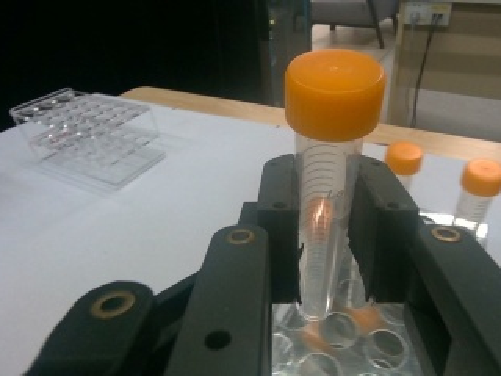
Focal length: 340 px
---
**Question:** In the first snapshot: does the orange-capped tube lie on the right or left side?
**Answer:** right

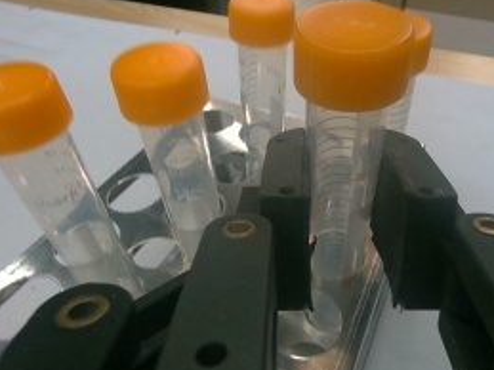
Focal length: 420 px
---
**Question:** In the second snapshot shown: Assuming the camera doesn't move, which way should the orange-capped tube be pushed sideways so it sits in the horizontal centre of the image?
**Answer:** right

